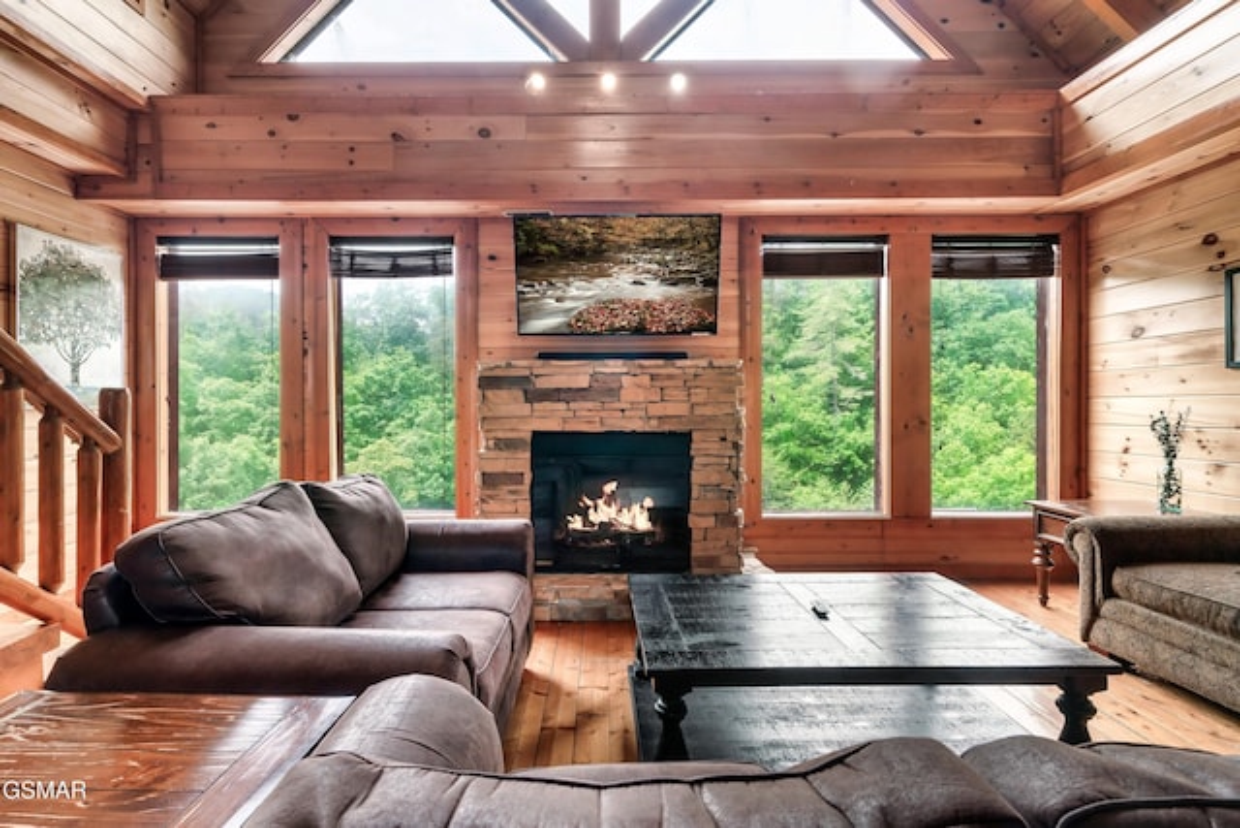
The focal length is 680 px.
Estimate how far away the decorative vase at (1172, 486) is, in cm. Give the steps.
Opposite edges: (1173, 458), (1171, 514)
Physical span ≈ 27.3 cm
Apparent span = √((1173 − 1171)² + (514 − 458)²) = 56 px
Distance = focal length × physical span ÷ apparent span = 680 × 27.3 ÷ 56 = 331.5 cm
